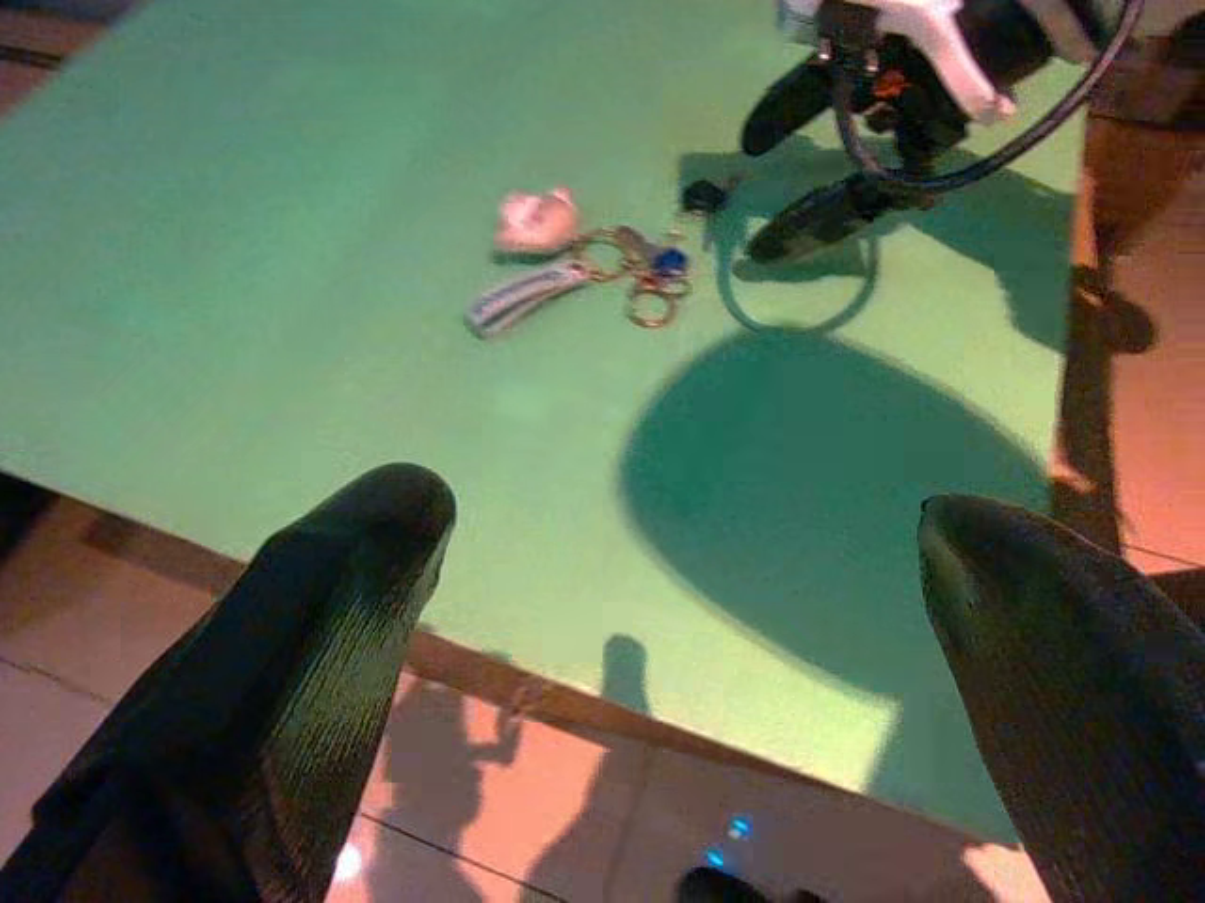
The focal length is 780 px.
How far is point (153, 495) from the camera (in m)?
0.332
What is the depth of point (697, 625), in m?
0.302
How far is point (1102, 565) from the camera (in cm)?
7.5
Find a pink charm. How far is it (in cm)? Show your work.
Position in the image: (531, 215)
Edges: (499, 221), (577, 221)
Span in the image = 577 − 499 = 78 px
Real span ≈ 3.8 cm
Distance = focal length × real span ÷ span in the image = 780 × 3.8 ÷ 78 = 38.0 cm
